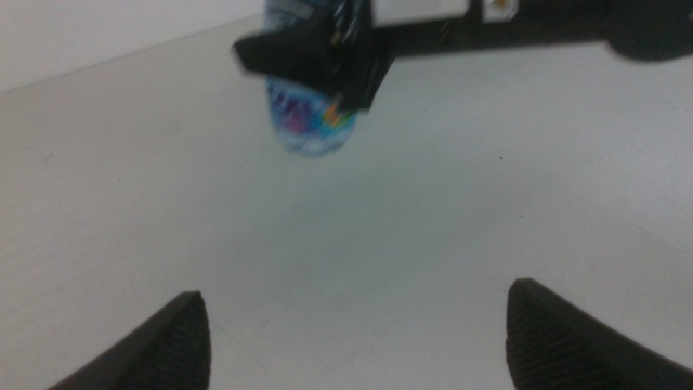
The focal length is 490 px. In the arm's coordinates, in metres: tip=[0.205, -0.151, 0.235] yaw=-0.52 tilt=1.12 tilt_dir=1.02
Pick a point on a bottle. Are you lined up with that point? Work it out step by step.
Bottle: at (314, 126)
Spot straight below the gripper: below the image
Gap right in the image ~ -0.018 m
Gap up in the image ~ 0.207 m
Image right, in the arm's axes = (cos(yaw), sin(yaw)) = (cos(-0.52), sin(-0.52)) = (0.868, -0.497)
Image up, in the arm's axes = (-sin(yaw), cos(yaw)) = (0.497, 0.868)
Move = gap right * image right + gap up * image up = -0.018 * (0.868, -0.497) + 0.207 * (0.497, 0.868) = (0.087, 0.189) m
Target = tip + move = (0.205, -0.151) + (0.087, 0.189) = (0.292, 0.038) m
Length of the move = sqrt(0.087**2 + 0.189**2) = 0.208 m
Lined up (within 0.02 m)? 0.208 >= 0.02, so no
